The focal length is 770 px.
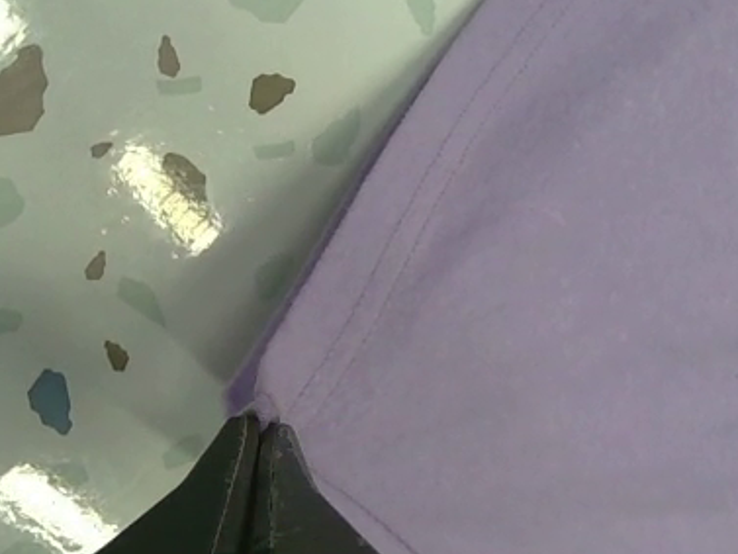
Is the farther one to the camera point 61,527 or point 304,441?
point 304,441

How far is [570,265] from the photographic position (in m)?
0.232

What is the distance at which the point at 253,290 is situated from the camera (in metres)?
0.189

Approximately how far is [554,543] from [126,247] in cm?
16.7

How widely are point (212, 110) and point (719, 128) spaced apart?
0.532 ft

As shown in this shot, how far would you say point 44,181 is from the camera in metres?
0.161

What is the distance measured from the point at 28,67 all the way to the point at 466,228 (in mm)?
119

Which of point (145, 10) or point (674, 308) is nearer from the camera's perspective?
point (145, 10)

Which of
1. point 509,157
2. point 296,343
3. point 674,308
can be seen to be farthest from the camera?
point 674,308

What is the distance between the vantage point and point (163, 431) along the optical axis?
0.597ft

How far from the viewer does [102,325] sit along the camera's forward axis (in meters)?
0.172

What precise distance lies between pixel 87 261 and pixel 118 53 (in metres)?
0.046

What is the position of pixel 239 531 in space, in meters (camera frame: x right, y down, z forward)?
(-0.016, 0.031, 0.091)

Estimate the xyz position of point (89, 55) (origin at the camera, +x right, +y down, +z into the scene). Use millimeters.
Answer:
(-61, -48, 162)

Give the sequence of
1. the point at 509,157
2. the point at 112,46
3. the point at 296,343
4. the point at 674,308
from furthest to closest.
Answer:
the point at 674,308 > the point at 509,157 > the point at 296,343 > the point at 112,46

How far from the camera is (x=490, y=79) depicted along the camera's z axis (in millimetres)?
212

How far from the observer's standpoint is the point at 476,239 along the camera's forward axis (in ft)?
0.715

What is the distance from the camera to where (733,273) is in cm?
26.0

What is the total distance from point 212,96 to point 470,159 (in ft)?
0.243

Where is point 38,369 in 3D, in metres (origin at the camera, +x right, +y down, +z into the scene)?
(-0.075, 0.021, 0.166)

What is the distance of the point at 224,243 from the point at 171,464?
56 mm

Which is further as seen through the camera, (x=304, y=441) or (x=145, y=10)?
(x=304, y=441)

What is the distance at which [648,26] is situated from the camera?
233 millimetres
